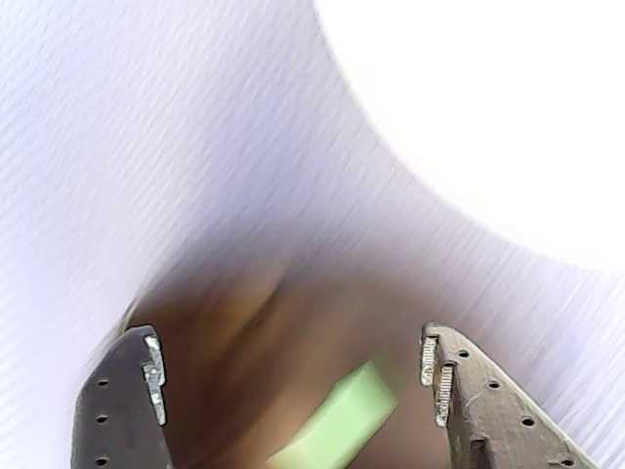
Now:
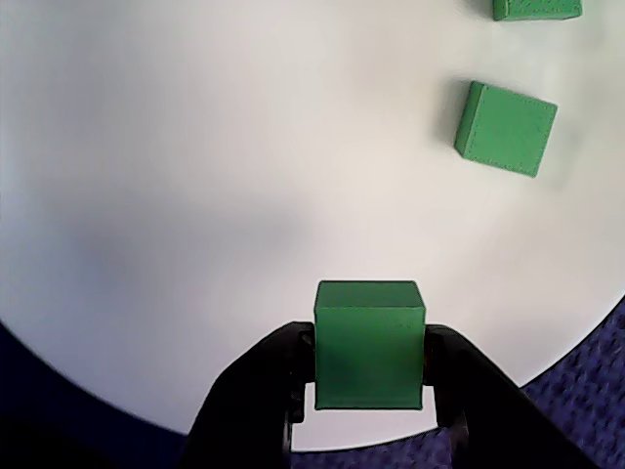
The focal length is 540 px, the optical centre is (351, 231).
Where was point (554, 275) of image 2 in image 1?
out of view
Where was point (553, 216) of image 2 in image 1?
out of view
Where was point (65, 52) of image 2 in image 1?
out of view
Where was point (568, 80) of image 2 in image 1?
out of view
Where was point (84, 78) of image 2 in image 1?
out of view
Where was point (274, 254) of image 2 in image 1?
out of view
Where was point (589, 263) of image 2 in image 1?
out of view
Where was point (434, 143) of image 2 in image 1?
out of view
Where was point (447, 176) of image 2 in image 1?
out of view
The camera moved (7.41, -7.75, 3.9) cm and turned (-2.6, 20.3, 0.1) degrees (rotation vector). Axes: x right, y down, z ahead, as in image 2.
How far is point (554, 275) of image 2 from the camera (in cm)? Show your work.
Match in image 1: out of view, so can't triangulate
Estimated depth ≈ 17.1 cm
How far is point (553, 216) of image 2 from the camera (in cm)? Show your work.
Match in image 1: out of view, so can't triangulate
Estimated depth ≈ 16.7 cm
